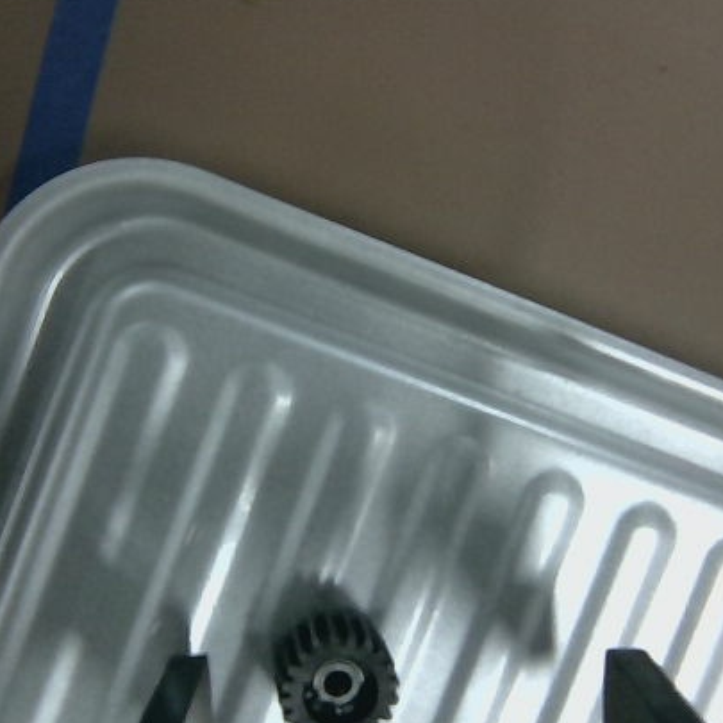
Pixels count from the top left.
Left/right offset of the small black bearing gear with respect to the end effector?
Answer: left 1.3 cm
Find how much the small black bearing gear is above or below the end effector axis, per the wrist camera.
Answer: up 0.6 cm
